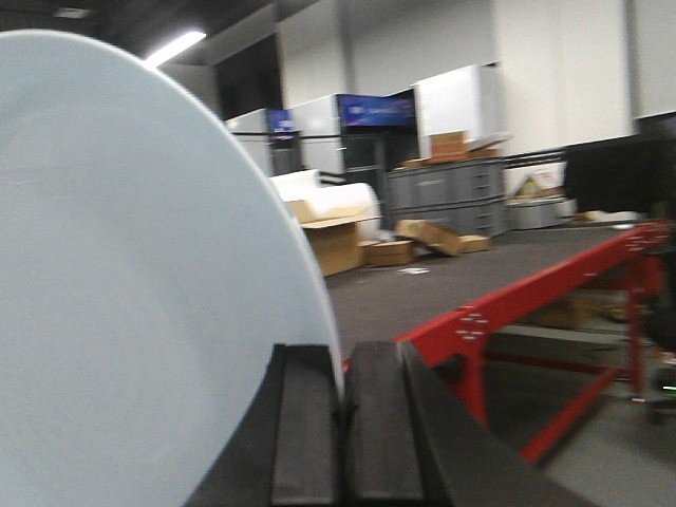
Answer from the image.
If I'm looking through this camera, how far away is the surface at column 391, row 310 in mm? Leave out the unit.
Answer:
1072
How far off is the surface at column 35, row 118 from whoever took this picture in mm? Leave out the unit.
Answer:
151
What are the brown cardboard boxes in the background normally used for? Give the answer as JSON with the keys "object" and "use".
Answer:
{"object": "cardboard box", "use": "packing, storing or shipping things"}
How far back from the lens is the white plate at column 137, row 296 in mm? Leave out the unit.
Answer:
160
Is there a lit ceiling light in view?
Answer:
Yes, at the upper left.
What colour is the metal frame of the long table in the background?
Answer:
Red
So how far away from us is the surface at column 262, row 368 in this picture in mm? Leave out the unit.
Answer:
144
